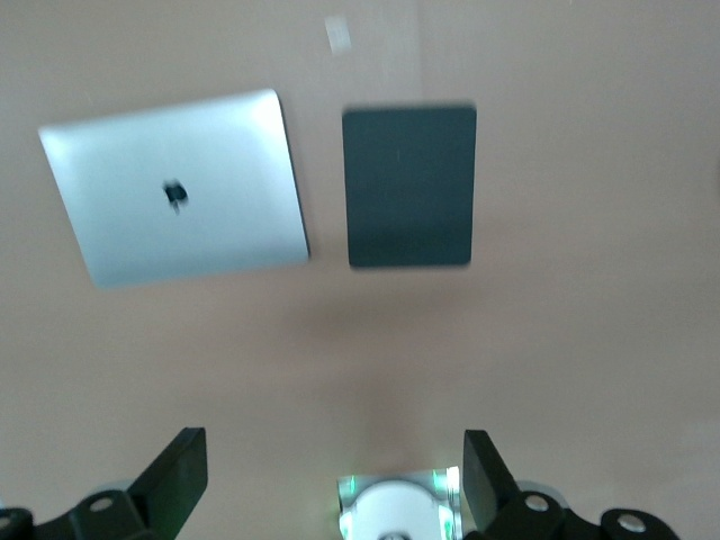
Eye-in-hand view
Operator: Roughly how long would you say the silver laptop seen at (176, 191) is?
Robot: Somewhere around 11.9 inches.
